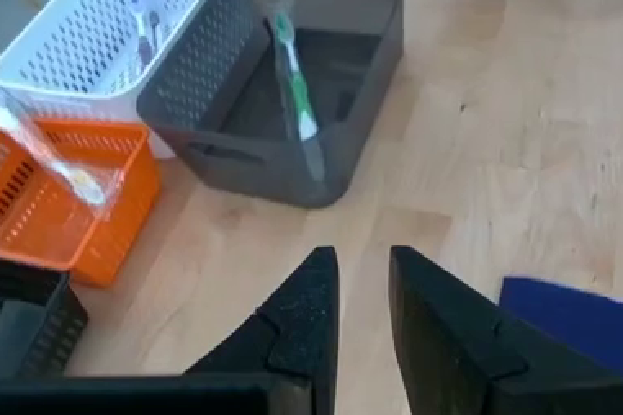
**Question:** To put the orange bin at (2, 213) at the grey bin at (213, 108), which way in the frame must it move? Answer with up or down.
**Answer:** up

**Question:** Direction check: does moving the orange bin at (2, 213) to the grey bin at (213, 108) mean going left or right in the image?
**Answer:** right

